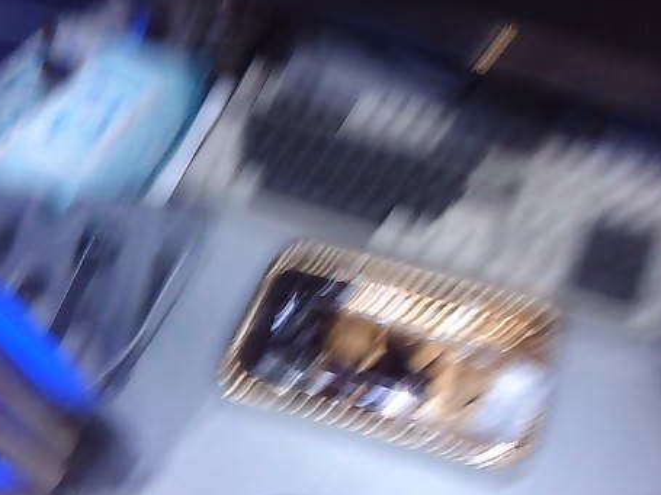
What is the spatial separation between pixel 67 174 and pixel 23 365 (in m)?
0.222

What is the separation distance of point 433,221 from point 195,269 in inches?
8.14

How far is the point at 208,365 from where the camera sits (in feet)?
1.747

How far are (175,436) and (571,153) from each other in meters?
0.391

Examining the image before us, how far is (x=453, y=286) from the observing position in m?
0.516

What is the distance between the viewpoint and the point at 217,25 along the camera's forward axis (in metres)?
0.642

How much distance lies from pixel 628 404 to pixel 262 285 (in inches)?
11.75

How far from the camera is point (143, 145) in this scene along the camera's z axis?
61.4cm

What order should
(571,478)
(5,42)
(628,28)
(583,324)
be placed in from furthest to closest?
(5,42), (583,324), (571,478), (628,28)

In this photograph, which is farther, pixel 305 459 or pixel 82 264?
pixel 82 264

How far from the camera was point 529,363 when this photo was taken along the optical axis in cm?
47.9

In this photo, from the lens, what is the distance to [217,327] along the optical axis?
0.548 metres

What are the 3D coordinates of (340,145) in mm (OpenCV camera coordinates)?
(9, -91, 595)

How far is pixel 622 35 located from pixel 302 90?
317mm

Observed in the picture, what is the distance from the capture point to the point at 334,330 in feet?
1.698

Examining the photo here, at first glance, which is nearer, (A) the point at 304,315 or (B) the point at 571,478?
(B) the point at 571,478

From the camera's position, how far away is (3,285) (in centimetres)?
57.1

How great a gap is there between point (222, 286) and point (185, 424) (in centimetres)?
11.6

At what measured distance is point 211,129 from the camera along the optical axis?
0.638 meters

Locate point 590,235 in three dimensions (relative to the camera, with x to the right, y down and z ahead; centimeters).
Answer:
(20.6, -0.9, 51.1)

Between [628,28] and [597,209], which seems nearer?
[628,28]

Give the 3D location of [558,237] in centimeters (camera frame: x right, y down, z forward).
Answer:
(18.2, -0.8, 51.5)

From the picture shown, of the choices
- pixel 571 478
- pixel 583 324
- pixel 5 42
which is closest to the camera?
pixel 571 478
